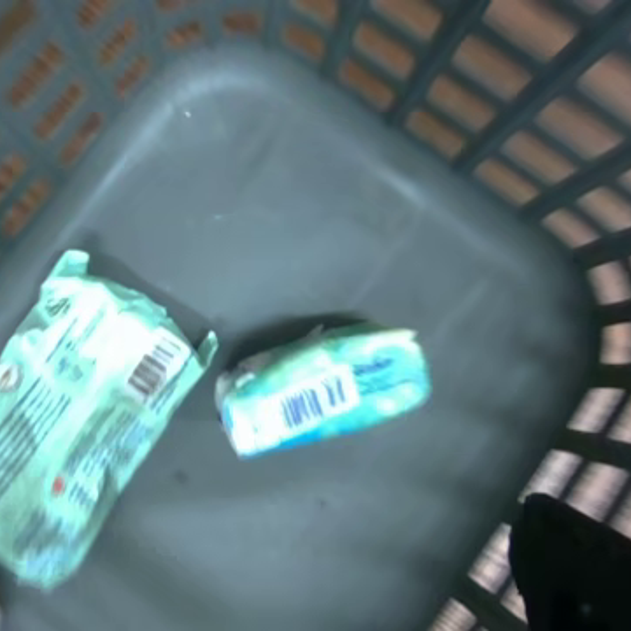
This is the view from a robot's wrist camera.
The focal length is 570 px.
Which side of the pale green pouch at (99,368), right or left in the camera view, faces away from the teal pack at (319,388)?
left
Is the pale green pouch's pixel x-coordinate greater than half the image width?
no
